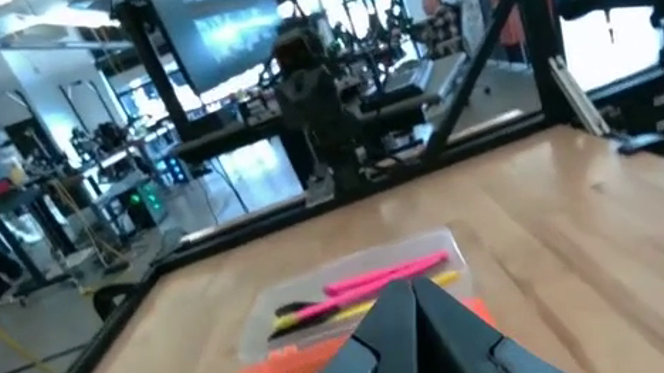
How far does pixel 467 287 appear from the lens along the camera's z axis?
1.394 ft

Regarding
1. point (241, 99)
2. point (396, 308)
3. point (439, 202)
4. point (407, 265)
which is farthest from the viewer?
point (241, 99)

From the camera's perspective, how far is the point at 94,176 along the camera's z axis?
4.447 metres

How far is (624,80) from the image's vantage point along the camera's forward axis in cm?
76.1

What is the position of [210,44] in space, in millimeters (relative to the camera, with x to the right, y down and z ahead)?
(-333, -391, 1321)

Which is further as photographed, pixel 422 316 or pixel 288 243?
pixel 288 243

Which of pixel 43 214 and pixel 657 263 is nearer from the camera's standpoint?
pixel 657 263

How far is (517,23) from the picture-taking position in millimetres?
725

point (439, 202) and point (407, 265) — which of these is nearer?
point (407, 265)

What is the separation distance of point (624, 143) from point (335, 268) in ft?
1.349

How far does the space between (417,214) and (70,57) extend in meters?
5.104

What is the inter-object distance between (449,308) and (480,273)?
393mm

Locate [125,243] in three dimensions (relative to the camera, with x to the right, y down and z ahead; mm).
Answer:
(-1922, 537, 4402)

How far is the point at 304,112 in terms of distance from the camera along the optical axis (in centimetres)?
56.0

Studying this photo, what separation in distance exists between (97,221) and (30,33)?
1960 millimetres

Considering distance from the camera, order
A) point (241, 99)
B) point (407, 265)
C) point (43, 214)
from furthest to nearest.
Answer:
point (43, 214), point (241, 99), point (407, 265)

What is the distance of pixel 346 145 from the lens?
2.517 ft

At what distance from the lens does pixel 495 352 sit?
65 mm

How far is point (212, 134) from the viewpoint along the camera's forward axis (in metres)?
1.322

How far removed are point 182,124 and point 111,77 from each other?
13.483 feet

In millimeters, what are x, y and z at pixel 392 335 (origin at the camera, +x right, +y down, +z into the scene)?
(10, 24, 73)

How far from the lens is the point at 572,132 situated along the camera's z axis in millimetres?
706

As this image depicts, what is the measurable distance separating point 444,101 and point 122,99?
4.558 metres
